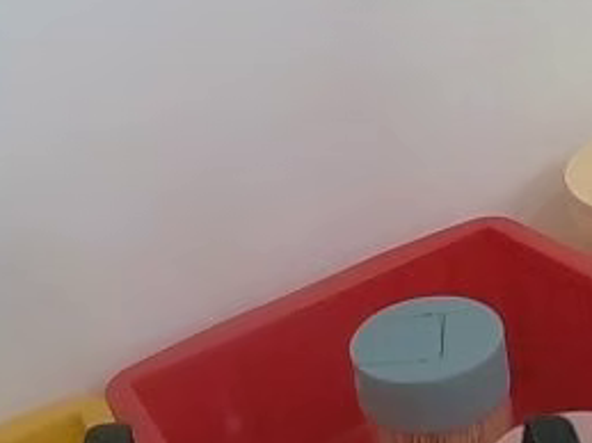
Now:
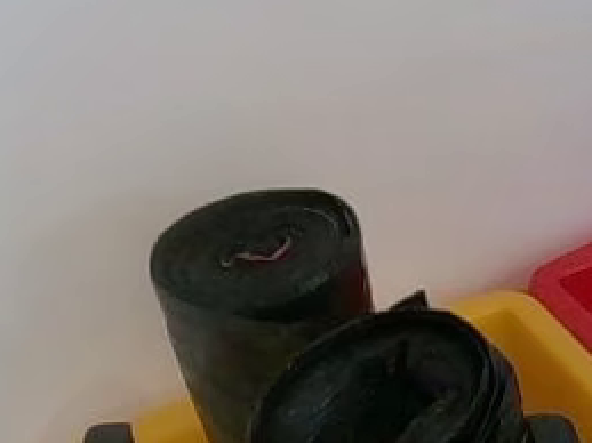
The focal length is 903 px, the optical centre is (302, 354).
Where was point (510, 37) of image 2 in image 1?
[30, 163]
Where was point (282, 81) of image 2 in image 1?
out of view
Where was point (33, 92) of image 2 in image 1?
out of view
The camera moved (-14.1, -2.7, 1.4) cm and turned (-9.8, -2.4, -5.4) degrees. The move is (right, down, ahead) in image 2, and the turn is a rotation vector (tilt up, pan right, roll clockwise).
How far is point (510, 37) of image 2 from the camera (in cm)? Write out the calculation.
Match in image 1: (30, 163)
Lens distortion: small
Corrected for the turn = (30, 163) rotated by (9.8, 2.4, 5.4) degrees = (84, -27)
Disparity in x = 84 - 510 = -426 px
Pixels from centre = 84 - 302 = -218 px
Depth = (focal length × move right - pixels from centre × move ahead) / disparity = (903 × (-14.1) - (-218) × 1.4) / (-426) = (-12732.3 - (-305.2)) / (-426) = -12427.1 / (-426) = 29.2 cm
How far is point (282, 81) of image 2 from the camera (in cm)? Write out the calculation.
Match in image 1: out of view, so can't triangulate
Depth by eye ≈ 26.8 cm
